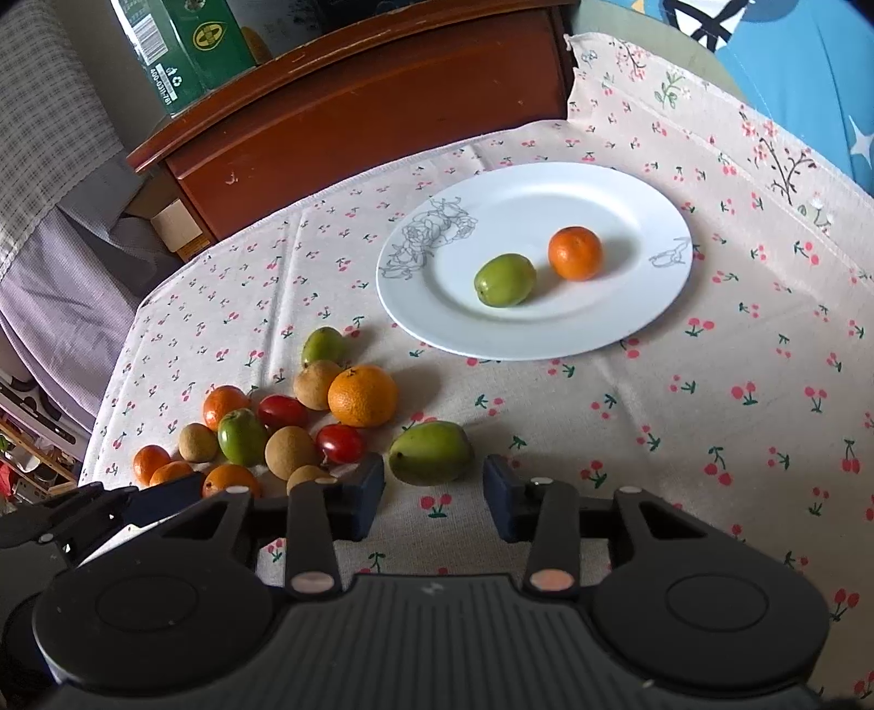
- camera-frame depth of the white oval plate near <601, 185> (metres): 0.260
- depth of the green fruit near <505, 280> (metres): 0.207
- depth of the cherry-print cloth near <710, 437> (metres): 0.143
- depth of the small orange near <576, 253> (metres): 0.202
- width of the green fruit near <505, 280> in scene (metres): 0.034
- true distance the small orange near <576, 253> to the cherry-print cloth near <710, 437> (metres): 0.116
